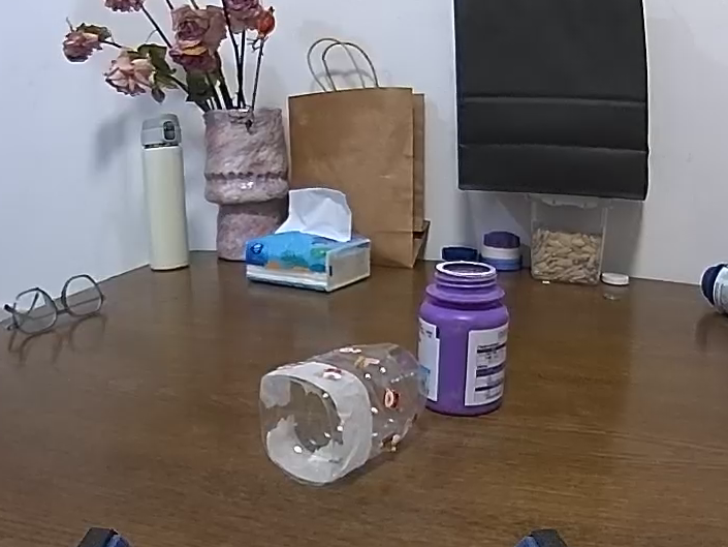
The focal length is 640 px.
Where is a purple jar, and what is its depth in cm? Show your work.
Pixel: (465, 338)
Edge pixels: (418, 334), (507, 334)
Apparent span = 507 - 418 = 89 px
Real span ≈ 6.2 cm
Distance from the camera = focal length × real span / apparent span = 640 × 6.2 / 89 = 44.6 cm
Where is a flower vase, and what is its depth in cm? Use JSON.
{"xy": [246, 181], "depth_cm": 94.1}
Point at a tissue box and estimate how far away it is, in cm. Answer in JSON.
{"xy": [310, 261], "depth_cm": 78.4}
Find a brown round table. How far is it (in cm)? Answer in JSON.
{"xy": [643, 491], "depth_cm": 33.9}
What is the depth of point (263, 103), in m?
1.004
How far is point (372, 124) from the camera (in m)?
0.901
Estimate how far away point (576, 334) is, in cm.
61.9
